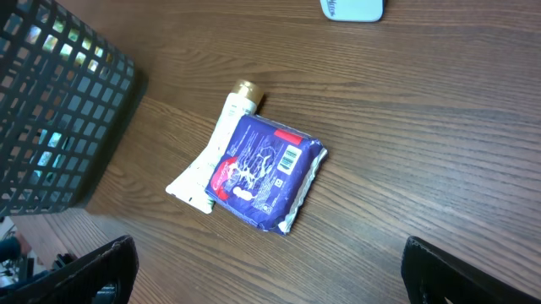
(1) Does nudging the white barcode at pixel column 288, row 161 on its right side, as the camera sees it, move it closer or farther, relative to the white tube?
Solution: closer
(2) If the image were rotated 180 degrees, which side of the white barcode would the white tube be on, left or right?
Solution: right
